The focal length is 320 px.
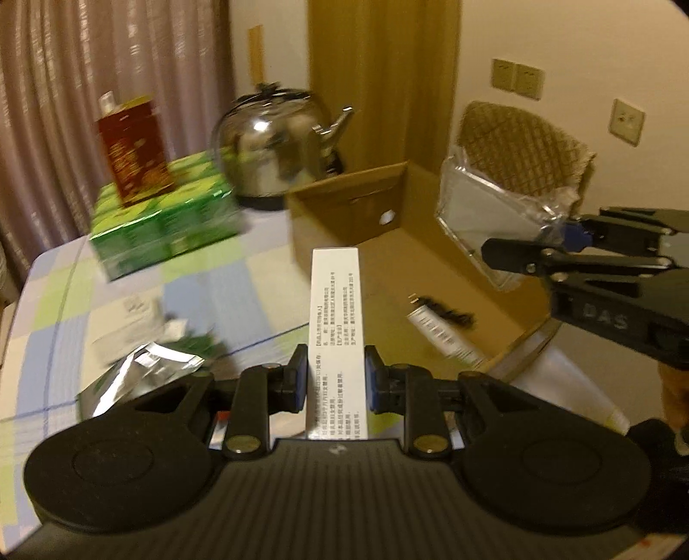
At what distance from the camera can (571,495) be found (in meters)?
0.036

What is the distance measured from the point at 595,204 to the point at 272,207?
2.569 ft

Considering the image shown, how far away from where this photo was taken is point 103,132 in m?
0.369

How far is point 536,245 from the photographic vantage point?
141 mm

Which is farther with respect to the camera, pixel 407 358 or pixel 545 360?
pixel 545 360

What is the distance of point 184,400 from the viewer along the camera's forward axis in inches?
2.88

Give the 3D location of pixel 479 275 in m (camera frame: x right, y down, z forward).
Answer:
(0.208, 0.000, 0.445)

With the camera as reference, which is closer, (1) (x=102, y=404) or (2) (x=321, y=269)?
(2) (x=321, y=269)

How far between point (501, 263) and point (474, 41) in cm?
94.1

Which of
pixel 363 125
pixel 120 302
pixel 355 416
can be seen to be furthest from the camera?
pixel 363 125

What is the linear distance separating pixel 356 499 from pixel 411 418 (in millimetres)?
31

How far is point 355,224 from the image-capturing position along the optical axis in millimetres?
510

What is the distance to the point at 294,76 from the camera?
713 millimetres

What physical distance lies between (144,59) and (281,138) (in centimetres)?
105.3

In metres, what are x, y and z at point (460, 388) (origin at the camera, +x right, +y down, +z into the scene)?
(0.038, 0.035, 0.090)

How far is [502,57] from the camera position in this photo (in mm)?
661

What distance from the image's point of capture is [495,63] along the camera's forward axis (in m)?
0.691

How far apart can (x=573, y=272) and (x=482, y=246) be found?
6.2 centimetres

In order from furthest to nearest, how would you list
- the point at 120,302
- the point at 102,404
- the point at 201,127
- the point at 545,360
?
the point at 201,127 > the point at 120,302 > the point at 545,360 > the point at 102,404

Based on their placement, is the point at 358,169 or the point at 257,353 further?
the point at 358,169

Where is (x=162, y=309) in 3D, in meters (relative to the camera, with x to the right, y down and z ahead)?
(-0.260, 0.050, 0.426)

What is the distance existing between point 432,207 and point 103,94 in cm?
141.4

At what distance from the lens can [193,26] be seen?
0.960 m
